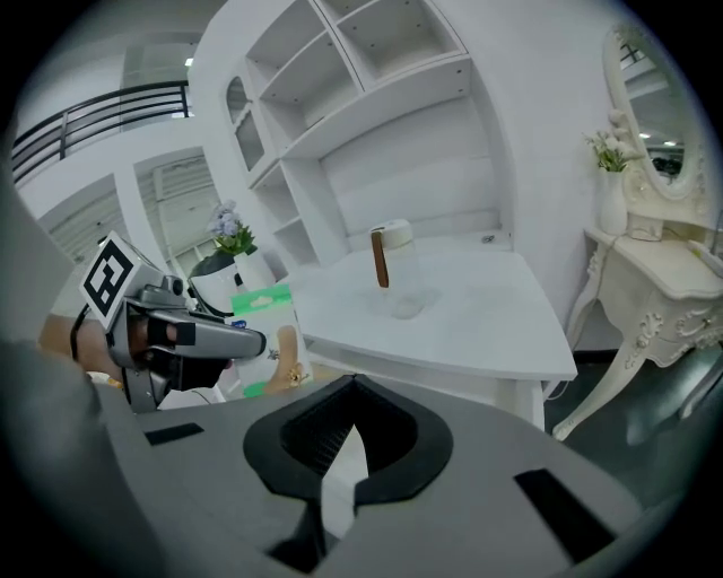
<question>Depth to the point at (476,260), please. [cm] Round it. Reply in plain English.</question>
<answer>The camera is separated from the point at (476,260) by 40 centimeters.</answer>
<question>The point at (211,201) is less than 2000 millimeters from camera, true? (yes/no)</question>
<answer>No.</answer>
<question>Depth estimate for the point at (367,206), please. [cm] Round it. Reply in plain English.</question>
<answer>Relative to the camera, the point at (367,206) sits at a depth of 77 centimeters.</answer>
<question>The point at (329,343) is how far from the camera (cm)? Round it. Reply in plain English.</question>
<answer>The point at (329,343) lies at roughly 33 centimeters from the camera.</answer>
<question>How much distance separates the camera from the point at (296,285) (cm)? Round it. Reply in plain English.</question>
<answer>The point at (296,285) lies at roughly 71 centimeters from the camera.</answer>
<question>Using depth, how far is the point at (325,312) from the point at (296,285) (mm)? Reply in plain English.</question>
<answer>The 3D distance between the point at (325,312) and the point at (296,285) comes to 348 millimeters.</answer>
